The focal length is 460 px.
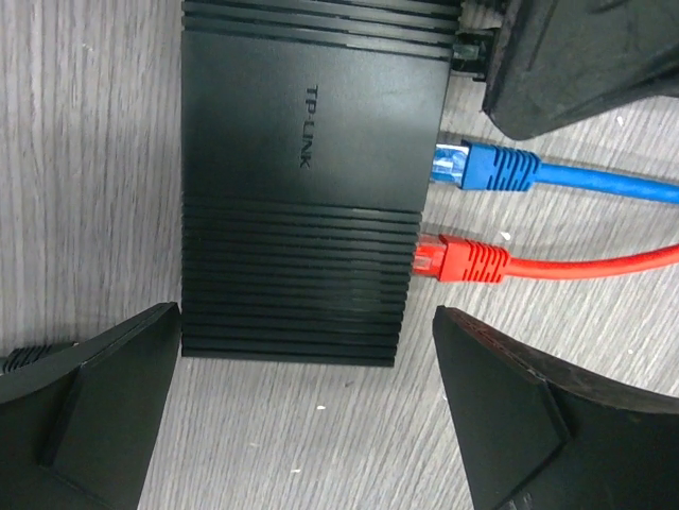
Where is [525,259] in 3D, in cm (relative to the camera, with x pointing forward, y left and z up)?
(15.1, -6.0, -0.2)

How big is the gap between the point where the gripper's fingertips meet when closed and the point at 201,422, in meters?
0.07

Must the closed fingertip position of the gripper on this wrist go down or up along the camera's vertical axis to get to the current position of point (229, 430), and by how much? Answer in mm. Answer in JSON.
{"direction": "down", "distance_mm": 52}

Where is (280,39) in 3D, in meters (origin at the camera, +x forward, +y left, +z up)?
(0.106, 0.014, 0.050)

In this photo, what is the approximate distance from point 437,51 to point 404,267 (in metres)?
0.06

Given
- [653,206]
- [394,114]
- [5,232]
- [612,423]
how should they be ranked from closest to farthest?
1. [612,423]
2. [394,114]
3. [5,232]
4. [653,206]

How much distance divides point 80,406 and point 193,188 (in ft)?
0.19

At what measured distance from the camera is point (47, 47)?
0.400 ft

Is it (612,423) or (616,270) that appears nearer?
(612,423)

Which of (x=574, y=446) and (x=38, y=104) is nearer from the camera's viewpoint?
(x=574, y=446)

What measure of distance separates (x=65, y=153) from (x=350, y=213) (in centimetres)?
8.8

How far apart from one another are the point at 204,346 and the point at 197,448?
73 mm

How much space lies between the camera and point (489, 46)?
11.9cm

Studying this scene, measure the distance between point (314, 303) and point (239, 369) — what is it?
57 millimetres

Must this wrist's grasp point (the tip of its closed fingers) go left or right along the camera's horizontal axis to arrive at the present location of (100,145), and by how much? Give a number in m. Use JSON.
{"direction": "left", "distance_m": 0.060}

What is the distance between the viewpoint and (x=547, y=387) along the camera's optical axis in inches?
3.21

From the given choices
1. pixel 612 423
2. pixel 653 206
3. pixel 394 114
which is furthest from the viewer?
pixel 653 206

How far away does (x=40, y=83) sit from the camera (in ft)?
0.41

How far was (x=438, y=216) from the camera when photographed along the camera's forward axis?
0.511 ft

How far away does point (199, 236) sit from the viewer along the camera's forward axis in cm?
12.1

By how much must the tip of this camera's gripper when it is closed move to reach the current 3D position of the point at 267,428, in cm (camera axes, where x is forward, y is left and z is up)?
(3.3, 1.7, -5.1)

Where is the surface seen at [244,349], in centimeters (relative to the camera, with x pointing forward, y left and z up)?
(13.5, 2.8, -2.8)

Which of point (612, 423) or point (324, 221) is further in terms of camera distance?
point (324, 221)

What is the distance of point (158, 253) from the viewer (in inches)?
5.86

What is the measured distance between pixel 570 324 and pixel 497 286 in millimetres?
36

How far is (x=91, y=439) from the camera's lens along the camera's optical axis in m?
0.09

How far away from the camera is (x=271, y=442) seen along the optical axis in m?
0.18
